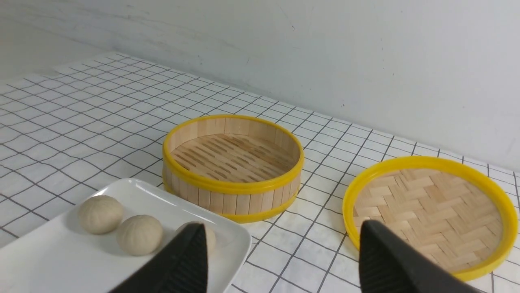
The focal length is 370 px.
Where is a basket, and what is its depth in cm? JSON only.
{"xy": [233, 156], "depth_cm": 62.6}
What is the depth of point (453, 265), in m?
0.470
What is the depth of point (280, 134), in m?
0.655
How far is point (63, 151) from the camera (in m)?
0.629
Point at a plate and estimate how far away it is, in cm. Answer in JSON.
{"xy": [62, 259], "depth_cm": 42.9}
